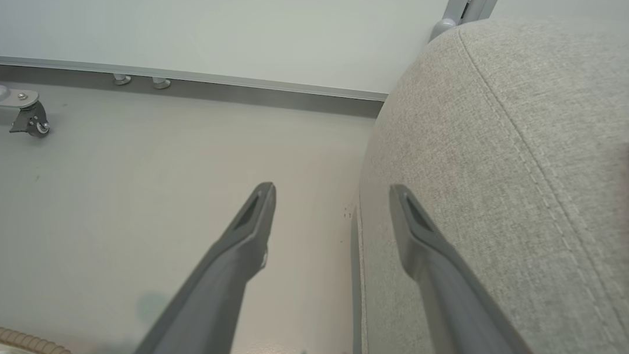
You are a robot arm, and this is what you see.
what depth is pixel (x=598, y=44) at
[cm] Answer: It's about 17.7 cm away.
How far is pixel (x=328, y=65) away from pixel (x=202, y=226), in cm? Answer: roughly 38.2 cm
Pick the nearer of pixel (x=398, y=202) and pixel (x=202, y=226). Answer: Should be pixel (x=398, y=202).
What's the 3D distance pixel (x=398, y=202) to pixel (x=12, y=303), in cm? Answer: It comes to 55.1 cm.
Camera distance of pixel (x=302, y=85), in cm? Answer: It's about 61.8 cm away.
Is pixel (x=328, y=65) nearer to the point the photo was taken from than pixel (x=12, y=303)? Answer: nope
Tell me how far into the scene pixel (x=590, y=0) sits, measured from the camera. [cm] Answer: Maybe 44.5 cm.
